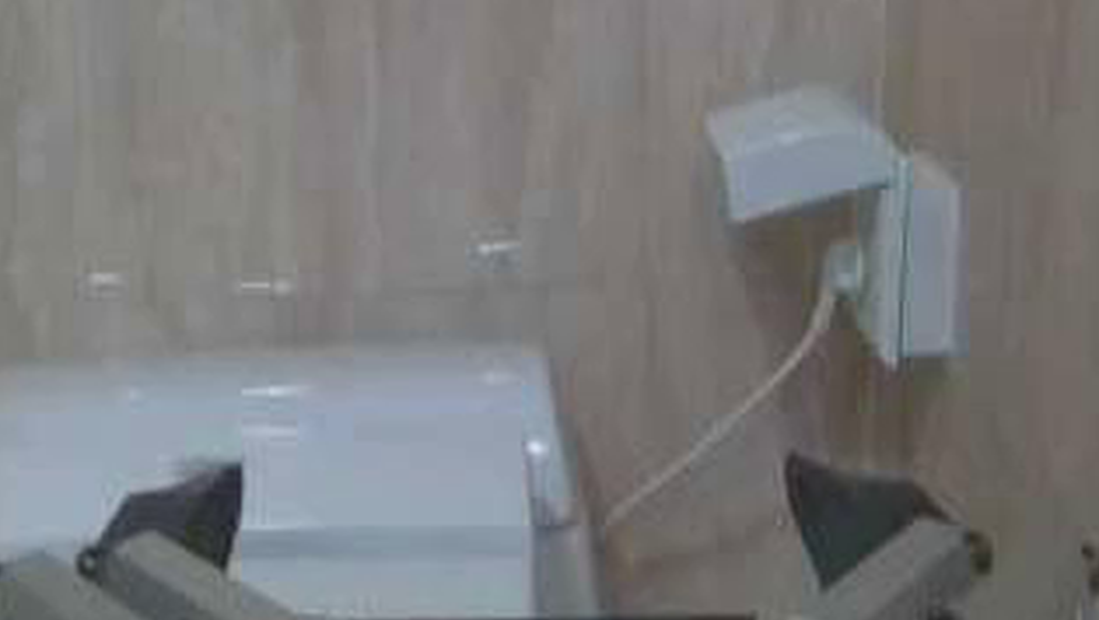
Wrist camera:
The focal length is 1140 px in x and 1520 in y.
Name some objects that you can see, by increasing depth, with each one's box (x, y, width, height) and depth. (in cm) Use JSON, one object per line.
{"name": "white electrical outlet box", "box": [854, 154, 108, 214], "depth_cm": 76.1}
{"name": "white power cord", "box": [595, 245, 269, 294], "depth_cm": 79.9}

